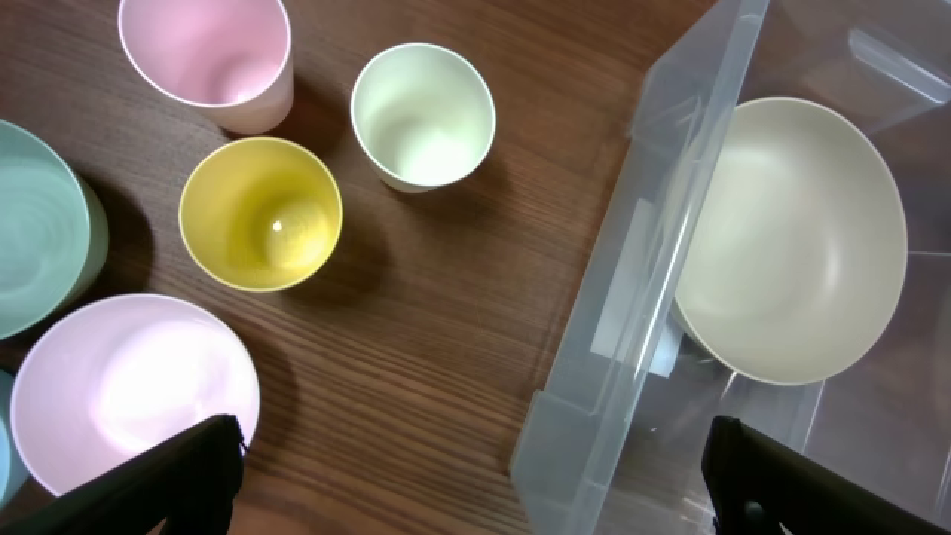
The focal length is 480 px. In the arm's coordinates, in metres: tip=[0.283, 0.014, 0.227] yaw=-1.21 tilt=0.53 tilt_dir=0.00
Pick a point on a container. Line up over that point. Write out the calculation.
Container: pixel (850, 54)
Spot straight below the gripper: (401, 330)
Error right in the picture ≈ 0.291 m
Error up in the picture ≈ 0.191 m
Picture right, in the arm's axes = (cos(yaw), sin(yaw)) = (cos(-1.21), sin(-1.21)) = (0.353, -0.936)
Picture up, in the arm's axes = (-sin(yaw), cos(yaw)) = (0.936, 0.353)
Move = error right × picture right + error up × picture up = 0.291 × (0.353, -0.936) + 0.191 × (0.936, 0.353) = (0.281, -0.205) m
Target = tip + move = (0.283, 0.014) + (0.281, -0.205) = (0.564, -0.191) m
Length of the move = √(0.281² + (-0.205)²) = 0.348 m
Lined up to begin with (within 0.02 m)? 0.348 ≥ 0.02, so no
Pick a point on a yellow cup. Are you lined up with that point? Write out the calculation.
Yellow cup: pixel (262, 208)
Spot straight below the gripper: (401, 330)
Error right in the picture ≈ -0.091 m
Error up in the picture ≈ 0.079 m
Picture right, in the arm's axes = (cos(yaw), sin(yaw)) = (cos(-1.21), sin(-1.21)) = (0.353, -0.936)
Picture up, in the arm's axes = (-sin(yaw), cos(yaw)) = (0.936, 0.353)
Move = error right × picture right + error up × picture up = -0.091 × (0.353, -0.936) + 0.079 × (0.936, 0.353) = (0.042, 0.113) m
Target = tip + move = (0.283, 0.014) + (0.042, 0.113) = (0.325, 0.127) m
Length of the move = √(0.042² + 0.113²) = 0.121 m
Lined up (within 0.02 m)? 0.121 ≥ 0.02, so no
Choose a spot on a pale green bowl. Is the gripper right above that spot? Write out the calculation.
Pale green bowl: pixel (54, 229)
Spot straight below the gripper: (401, 330)
Error right in the picture ≈ -0.210 m
Error up in the picture ≈ 0.061 m
Picture right, in the arm's axes = (cos(yaw), sin(yaw)) = (cos(-1.21), sin(-1.21)) = (0.353, -0.936)
Picture up, in the arm's axes = (-sin(yaw), cos(yaw)) = (0.936, 0.353)
Move = error right × picture right + error up × picture up = -0.210 × (0.353, -0.936) + 0.061 × (0.936, 0.353) = (-0.017, 0.218) m
Target = tip + move = (0.283, 0.014) + (-0.017, 0.218) = (0.266, 0.232) m
Length of the move = √((-0.017)² + 0.218²) = 0.219 m
Lined up (within 0.02 m)? 0.219 ≥ 0.02, so no
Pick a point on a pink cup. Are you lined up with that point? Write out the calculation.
Pink cup: pixel (205, 46)
Spot straight below the gripper: (401, 330)
Error right in the picture ≈ -0.124 m
Error up in the picture ≈ 0.175 m
Picture right, in the arm's axes = (cos(yaw), sin(yaw)) = (cos(-1.21), sin(-1.21)) = (0.353, -0.936)
Picture up, in the arm's axes = (-sin(yaw), cos(yaw)) = (0.936, 0.353)
Move = error right × picture right + error up × picture up = -0.124 × (0.353, -0.936) + 0.175 × (0.936, 0.353) = (0.120, 0.178) m
Target = tip + move = (0.283, 0.014) + (0.120, 0.178) = (0.403, 0.192) m
Length of the move = √(0.120² + 0.178²) = 0.215 m
Lined up (within 0.02 m)? 0.215 ≥ 0.02, so no
